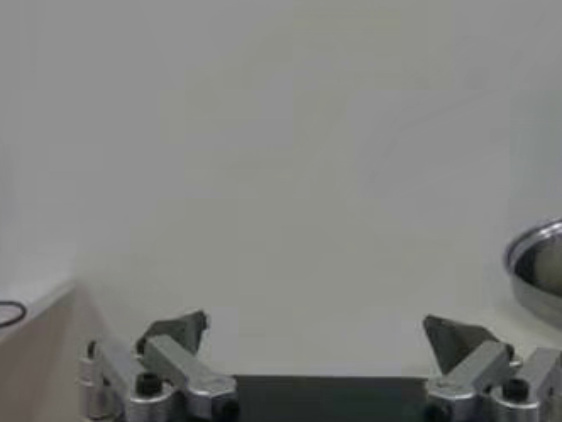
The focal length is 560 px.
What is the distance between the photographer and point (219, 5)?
66.9 cm

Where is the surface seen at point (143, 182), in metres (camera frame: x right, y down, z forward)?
(-0.173, -0.037, 0.706)

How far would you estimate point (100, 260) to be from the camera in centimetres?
72.5

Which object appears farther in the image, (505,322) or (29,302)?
(29,302)

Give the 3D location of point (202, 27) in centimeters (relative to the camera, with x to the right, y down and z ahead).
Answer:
(-9.6, -22.3, 67.4)

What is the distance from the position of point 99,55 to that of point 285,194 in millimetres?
290

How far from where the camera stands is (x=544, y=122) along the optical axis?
644 millimetres

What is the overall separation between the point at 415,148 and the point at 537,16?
0.678 feet

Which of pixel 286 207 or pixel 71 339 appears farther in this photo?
pixel 71 339

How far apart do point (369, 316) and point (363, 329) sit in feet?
0.064

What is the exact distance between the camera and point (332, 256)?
2.275 feet

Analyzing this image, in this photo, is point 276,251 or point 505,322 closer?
point 505,322

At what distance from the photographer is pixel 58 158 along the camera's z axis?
0.714m

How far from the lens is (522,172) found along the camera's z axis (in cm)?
65.5

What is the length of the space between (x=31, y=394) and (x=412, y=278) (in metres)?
0.527

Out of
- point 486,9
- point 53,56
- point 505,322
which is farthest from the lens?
point 53,56

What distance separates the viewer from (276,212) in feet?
2.275

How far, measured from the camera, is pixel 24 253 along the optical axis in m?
0.735

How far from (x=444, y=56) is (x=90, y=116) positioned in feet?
1.448

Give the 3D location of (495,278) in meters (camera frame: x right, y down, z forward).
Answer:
(0.262, 0.082, 0.677)

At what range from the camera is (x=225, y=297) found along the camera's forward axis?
71.4 cm

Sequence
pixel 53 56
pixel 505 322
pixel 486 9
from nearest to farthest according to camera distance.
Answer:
pixel 505 322 < pixel 486 9 < pixel 53 56

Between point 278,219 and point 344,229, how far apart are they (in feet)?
0.271
